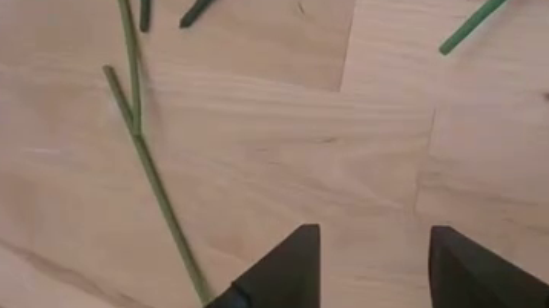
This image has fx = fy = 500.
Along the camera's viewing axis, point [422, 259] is 22 centimeters out.
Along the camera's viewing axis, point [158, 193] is 30 centimeters out.
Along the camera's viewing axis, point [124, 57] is 32 centimeters out.
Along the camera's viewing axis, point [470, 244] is 9 centimeters out.
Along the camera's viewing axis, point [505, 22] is 20 centimeters out.
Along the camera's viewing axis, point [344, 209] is 24 centimeters out.
